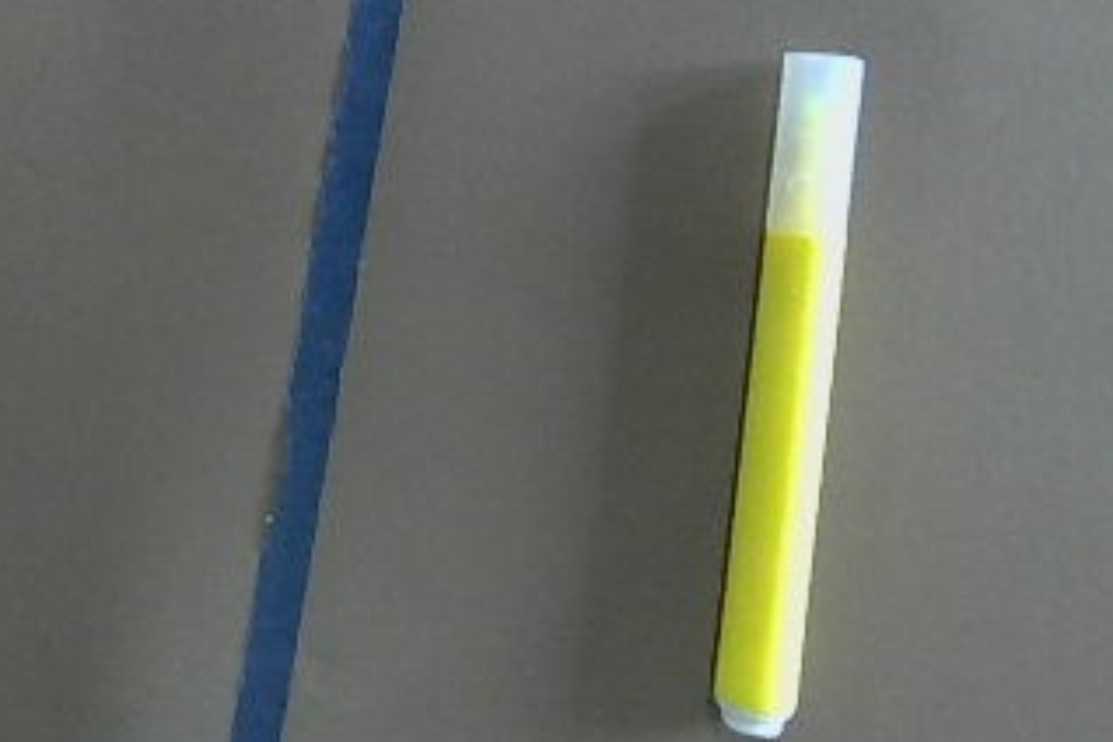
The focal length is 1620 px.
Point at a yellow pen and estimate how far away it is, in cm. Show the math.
Pixel: (813, 134)
Edges: (751, 732), (823, 54)
Span in pixels = √((823 - 751)² + (732 - 54)²) = 682 px
Actual span ≈ 13.3 cm
Depth = focal length × actual span / span in pixels = 1620 × 13.3 / 682 = 31.6 cm
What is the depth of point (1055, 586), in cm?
32.8
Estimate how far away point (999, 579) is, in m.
0.33
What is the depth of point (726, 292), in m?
0.33
